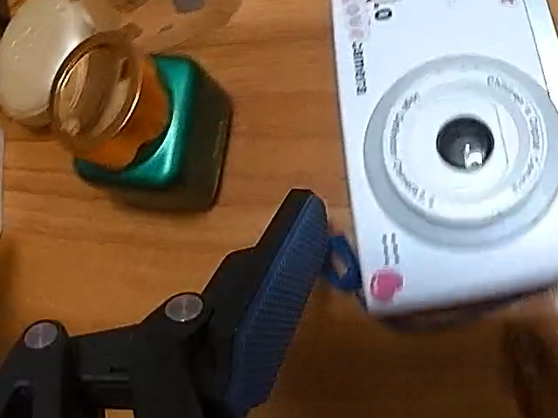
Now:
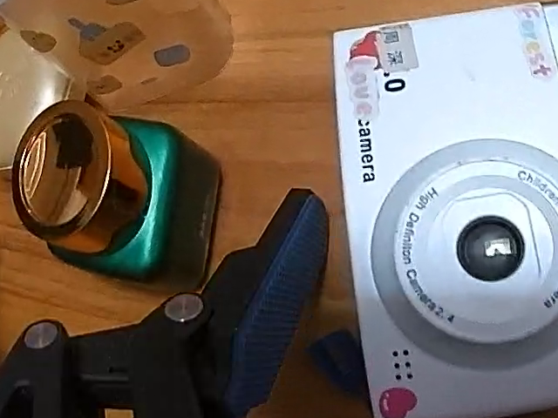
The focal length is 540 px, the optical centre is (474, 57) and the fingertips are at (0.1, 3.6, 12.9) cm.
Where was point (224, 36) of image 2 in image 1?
out of view
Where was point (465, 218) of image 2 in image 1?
[443, 117]
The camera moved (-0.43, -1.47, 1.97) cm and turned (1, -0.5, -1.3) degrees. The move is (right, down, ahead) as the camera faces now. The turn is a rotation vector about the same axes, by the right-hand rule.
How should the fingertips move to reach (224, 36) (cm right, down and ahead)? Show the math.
Same point in image 1: out of view, so can't triangulate
Estimated depth ~ 13.5 cm
Right of the camera ~ -6.8 cm
Down from the camera ~ -0.6 cm
Offset = (right, down, depth) - fingertips = (-6.8, -0.6, 13.5) - (0.1, 3.6, 12.9) = (-6.9, -4.2, 0.6) cm
Is that point where the fingertips would close? no
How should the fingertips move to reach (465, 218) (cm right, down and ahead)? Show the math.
Same point in image 1: (443, 117)
Lens distortion: small
With the camera's turn undone = (443, 117) rotated by (-1, 0.5, 1.3) degrees = (446, 126)
Parallax in y = 126 - 218 = -92 px
Pixels from centre = 126 - 57 = 69 px
Depth = (focal length * move down - pixels from centre * move ahead) / parallax = (540 * (-1.47) - 69 * 1.97) / (-92) = (-793.8 - 135.93) / (-92) = -929.73 / (-92) = 10.1 cm
Right of the camera = (x - centre x) * depth / focal length = (465 - 474) * 10.1 / 540 = -0.2 cm
Down from the camera = (y - centre y) * depth / focal length = (218 - 57) * 10.1 / 540 = 3.0 cm
Offset = (right, down, depth) - fingertips = (-0.2, 3.0, 10.1) - (0.1, 3.6, 12.9) = (-0.3, -0.6, -2.8) cm
Is that point where the fingertips would close? maybe
